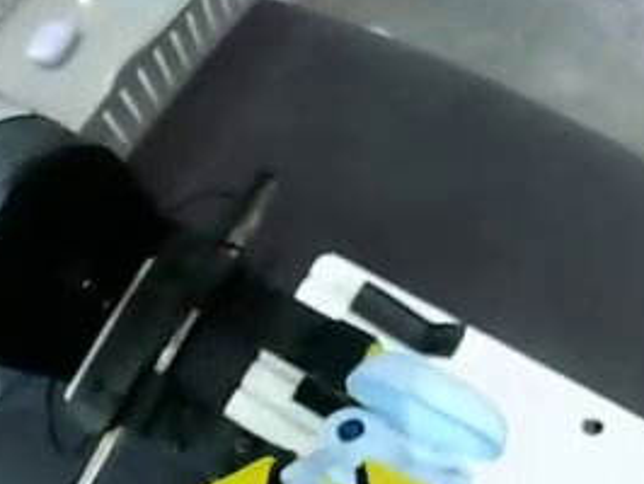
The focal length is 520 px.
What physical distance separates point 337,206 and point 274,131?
7.6cm

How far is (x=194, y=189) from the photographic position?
1.149ft

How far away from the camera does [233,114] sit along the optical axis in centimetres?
37.0

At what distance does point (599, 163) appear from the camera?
12.72 inches

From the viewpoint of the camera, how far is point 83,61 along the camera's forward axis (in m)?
0.421

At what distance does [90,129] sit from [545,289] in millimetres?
309

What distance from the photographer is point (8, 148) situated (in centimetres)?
10.8

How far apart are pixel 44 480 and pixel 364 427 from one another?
27.4 cm

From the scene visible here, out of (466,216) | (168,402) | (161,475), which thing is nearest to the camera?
(168,402)

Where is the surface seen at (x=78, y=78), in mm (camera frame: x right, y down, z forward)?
(-220, -152, 413)

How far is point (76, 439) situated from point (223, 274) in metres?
0.221

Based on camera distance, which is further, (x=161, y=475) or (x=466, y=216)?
(x=466, y=216)

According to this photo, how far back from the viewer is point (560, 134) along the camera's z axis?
1.100 ft

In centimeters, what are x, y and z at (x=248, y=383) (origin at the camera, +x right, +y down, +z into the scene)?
(-4.4, 8.3, 29.2)

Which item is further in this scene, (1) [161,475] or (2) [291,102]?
(2) [291,102]

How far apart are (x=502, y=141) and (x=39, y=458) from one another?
389mm

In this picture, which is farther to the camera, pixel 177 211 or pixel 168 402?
pixel 177 211

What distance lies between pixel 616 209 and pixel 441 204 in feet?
0.406

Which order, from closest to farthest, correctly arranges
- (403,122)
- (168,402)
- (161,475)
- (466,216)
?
(168,402) → (161,475) → (466,216) → (403,122)

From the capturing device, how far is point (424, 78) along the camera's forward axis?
1.195 feet

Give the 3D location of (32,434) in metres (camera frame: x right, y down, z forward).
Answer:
(-0.204, 0.130, 0.299)

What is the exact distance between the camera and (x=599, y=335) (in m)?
0.280

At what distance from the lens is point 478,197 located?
32.4 cm
